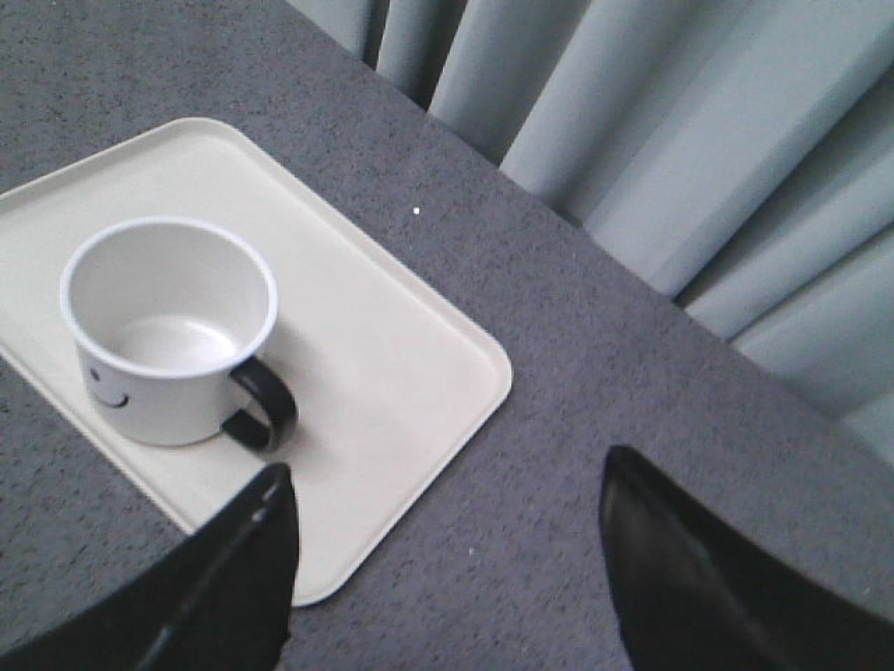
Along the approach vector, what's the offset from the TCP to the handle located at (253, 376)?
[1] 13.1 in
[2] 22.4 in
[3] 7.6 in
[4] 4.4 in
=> [3] 7.6 in
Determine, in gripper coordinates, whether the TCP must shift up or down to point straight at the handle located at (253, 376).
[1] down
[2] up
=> [1] down
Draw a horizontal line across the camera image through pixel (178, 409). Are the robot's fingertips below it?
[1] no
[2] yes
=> [2] yes
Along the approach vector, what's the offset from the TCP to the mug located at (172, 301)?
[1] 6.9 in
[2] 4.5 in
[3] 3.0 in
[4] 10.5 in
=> [4] 10.5 in
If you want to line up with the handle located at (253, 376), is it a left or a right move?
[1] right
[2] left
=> [2] left
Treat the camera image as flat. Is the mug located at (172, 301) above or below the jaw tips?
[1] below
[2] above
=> [2] above
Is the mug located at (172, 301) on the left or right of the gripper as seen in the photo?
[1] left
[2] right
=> [1] left
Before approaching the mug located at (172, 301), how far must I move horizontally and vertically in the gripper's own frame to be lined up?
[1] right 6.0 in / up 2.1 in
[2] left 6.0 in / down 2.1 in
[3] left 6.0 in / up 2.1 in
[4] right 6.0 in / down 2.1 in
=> [2] left 6.0 in / down 2.1 in
